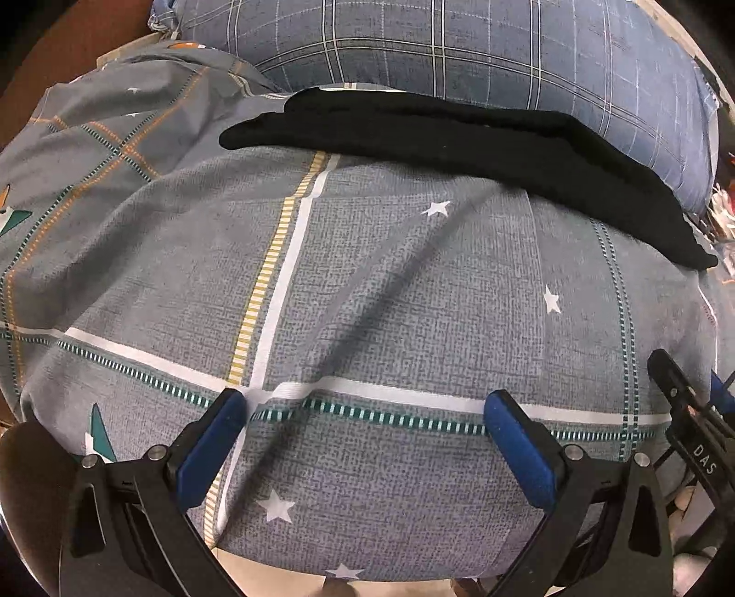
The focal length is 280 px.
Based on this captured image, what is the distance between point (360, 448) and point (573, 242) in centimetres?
18.1

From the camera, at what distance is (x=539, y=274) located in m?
0.134

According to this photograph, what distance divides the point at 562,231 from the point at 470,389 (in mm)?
132

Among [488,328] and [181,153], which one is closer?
[488,328]

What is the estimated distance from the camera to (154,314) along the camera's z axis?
12.3cm

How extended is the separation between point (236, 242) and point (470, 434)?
0.500 feet

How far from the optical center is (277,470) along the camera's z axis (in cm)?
9.7

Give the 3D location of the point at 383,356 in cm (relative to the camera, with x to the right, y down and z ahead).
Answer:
(0.7, 2.0, 11.6)

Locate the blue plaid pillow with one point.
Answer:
[440, 50]

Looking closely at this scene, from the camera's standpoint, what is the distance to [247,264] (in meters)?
0.137

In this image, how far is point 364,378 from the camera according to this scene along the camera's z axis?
0.368 feet

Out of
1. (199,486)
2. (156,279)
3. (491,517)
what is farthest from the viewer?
(156,279)

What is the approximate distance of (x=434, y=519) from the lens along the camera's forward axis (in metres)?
0.090

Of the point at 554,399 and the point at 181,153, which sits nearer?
the point at 554,399

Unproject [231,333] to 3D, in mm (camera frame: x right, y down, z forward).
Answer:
(-62, 12, 119)

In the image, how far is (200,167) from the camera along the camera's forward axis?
0.153m

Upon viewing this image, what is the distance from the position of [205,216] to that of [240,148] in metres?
0.060

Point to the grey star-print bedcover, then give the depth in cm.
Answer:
(394, 294), 12.5 cm

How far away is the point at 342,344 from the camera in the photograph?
0.110 meters
